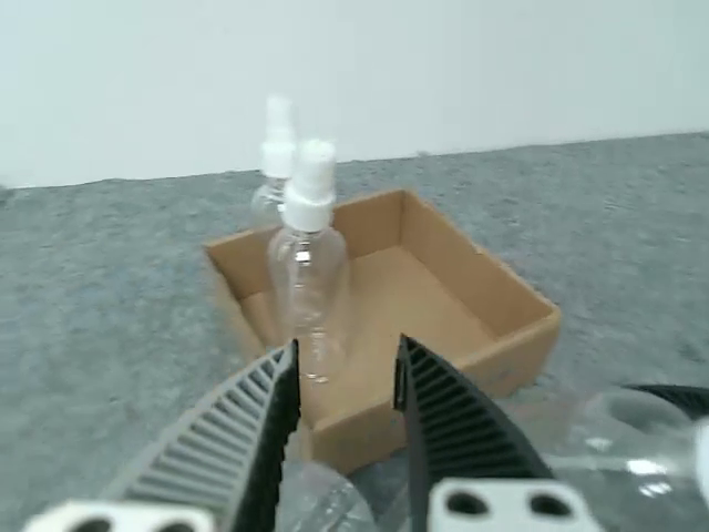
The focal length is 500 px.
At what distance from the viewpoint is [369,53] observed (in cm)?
45.0

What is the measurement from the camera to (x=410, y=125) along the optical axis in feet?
1.652

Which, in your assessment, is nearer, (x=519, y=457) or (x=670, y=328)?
(x=519, y=457)

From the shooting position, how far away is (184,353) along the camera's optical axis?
313 mm

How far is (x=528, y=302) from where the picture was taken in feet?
0.984

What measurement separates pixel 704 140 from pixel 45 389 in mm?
658

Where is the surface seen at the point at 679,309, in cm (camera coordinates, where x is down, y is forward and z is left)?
(2.9, 35.2, -22.9)

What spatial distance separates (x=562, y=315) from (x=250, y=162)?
0.313 m

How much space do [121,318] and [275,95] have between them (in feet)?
0.785

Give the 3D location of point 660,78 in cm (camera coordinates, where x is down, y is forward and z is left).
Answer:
(-20.4, 53.5, -32.9)

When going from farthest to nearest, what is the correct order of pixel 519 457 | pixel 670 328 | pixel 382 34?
pixel 382 34
pixel 670 328
pixel 519 457

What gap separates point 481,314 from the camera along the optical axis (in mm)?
337

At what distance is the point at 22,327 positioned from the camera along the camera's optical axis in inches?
12.90

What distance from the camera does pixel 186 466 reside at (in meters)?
0.084

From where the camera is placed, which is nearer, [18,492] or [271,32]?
[18,492]

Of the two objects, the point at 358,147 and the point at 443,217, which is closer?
the point at 443,217

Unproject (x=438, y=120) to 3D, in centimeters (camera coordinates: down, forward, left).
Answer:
(-15.0, 50.7, -8.6)

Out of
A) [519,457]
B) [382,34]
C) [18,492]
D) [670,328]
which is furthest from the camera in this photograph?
[382,34]

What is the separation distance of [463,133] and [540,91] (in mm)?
85

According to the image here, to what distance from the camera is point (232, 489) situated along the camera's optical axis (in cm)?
8.0

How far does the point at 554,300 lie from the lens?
13.92 inches

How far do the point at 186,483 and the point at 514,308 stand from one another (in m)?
0.265

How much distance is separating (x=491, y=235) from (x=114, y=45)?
337 millimetres
